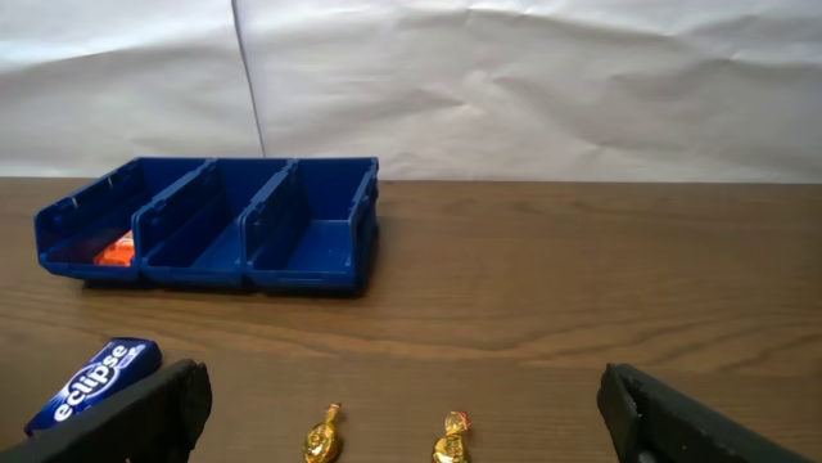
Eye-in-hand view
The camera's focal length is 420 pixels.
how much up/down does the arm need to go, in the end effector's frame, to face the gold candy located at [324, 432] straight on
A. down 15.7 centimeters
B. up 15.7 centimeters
A.

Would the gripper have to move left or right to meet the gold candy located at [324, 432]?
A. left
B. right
A.

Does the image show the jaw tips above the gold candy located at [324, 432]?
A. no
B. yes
B.

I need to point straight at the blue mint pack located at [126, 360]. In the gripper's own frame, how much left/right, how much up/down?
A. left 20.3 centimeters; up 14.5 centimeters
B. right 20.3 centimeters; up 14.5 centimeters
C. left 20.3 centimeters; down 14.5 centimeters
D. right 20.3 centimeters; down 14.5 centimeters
C.

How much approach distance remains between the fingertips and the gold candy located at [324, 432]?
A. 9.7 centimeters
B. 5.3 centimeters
A.

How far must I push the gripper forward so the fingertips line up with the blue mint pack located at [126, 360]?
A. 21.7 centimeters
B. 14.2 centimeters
B.

